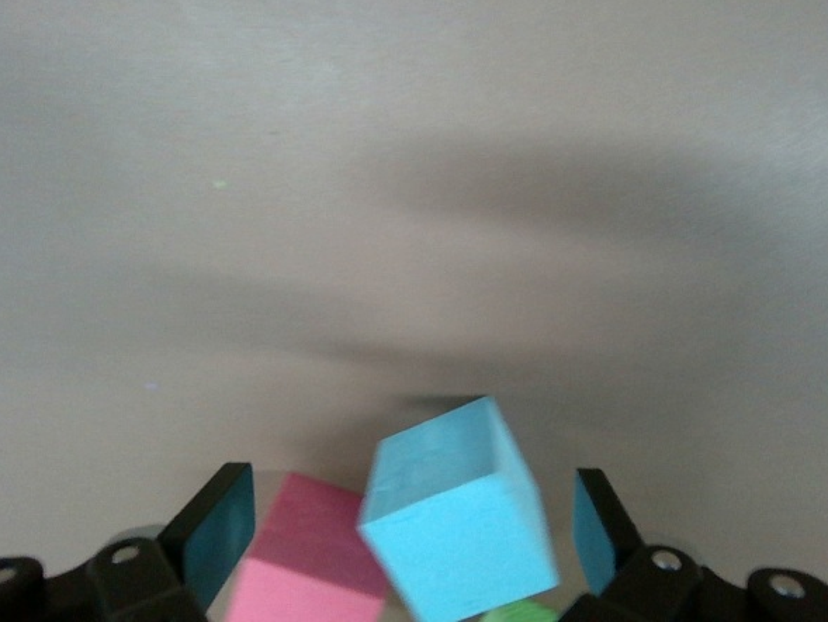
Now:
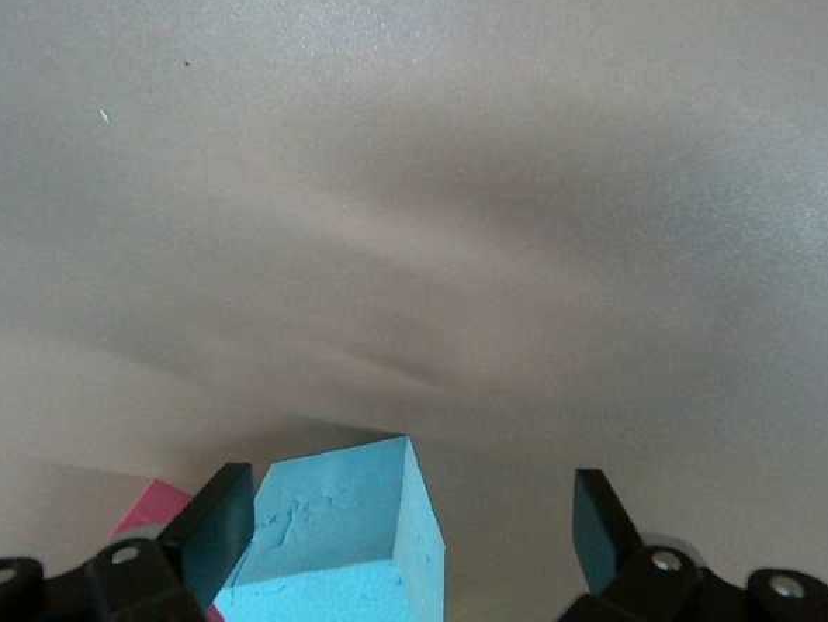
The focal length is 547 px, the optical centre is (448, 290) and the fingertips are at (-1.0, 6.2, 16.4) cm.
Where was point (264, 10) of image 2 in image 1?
[325, 82]
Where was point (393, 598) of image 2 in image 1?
[506, 504]
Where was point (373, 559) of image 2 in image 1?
[482, 476]
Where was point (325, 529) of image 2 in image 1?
[437, 470]
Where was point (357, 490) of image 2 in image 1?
[458, 439]
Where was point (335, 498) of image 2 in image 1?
[441, 449]
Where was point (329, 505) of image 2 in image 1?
[438, 454]
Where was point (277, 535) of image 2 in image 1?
[400, 482]
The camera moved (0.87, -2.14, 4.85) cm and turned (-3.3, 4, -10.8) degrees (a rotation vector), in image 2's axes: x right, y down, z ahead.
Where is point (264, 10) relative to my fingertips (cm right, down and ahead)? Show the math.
Same point in image 1: (325, 82)
Lens distortion: small
Without the rotation = (325, 82) rotated by (3.3, -4, 10.8) degrees = (327, 17)
Parallax in x = 327 - 264 = 63 px
Pixels from centre = 327 - 448 = -121 px
Depth = (focal length * move right - pixels from centre * move ahead) / parallax = (547 * 0.87 - (-121) * 4.85) / 63 = (475.89 - (-586.85)) / 63 = 1062.74 / 63 = 16.9 cm
Right of the camera = (x - centre x) * depth / focal length = (264 - 448) * 16.9 / 547 = -5.7 cm
Down from the camera = (y - centre y) * depth / focal length = (10 - 290) * 16.9 / 547 = -8.7 cm
From the fingertips = (right, down, depth) - fingertips = (-5.7, -8.7, 16.9) - (-1.0, 6.2, 16.4) = (-4.7, -14.9, 0.5) cm
Between the fingers? no
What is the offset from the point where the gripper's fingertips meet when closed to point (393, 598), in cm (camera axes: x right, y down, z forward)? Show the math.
Same point in image 1: (506, 504)
Lens distortion: small
Without the rotation = (506, 504) rotated by (3.3, -4, 10.8) degrees = (430, 471)
Parallax in y = 471 - 598 = -127 px
Pixels from centre = 471 - 290 = 181 px
Depth = (focal length * move down - pixels from centre * move ahead) / parallax = (547 * (-2.14) - 181 * 4.85) / (-127) = (-1170.58 - 877.85) / (-127) = -2048.43 / (-127) = 16.1 cm
Right of the camera = (x - centre x) * depth / focal length = (393 - 448) * 16.1 / 547 = -1.6 cm
Down from the camera = (y - centre y) * depth / focal length = (598 - 290) * 16.1 / 547 = 9.1 cm
From the fingertips = (right, down, depth) - fingertips = (-1.6, 9.1, 16.1) - (-1.0, 6.2, 16.4) = (-0.6, 2.9, -0.3) cm
Between the fingers? no
